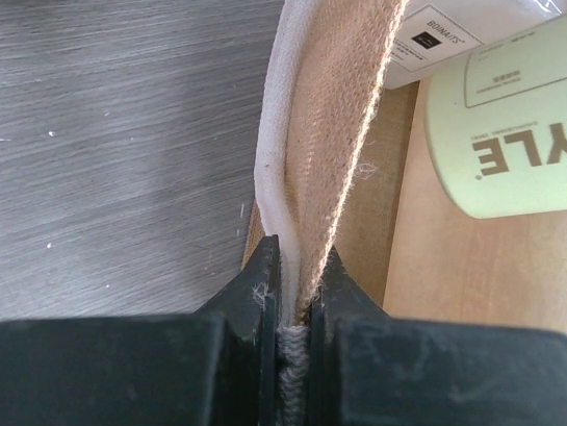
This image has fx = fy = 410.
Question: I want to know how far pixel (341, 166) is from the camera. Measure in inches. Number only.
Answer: 4.1

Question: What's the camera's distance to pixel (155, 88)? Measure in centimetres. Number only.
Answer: 28.8

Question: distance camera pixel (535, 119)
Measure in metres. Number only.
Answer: 0.122

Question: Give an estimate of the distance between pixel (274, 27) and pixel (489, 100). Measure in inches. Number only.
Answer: 8.9

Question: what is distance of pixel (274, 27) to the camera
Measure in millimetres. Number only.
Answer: 315

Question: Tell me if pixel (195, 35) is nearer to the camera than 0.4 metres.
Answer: Yes

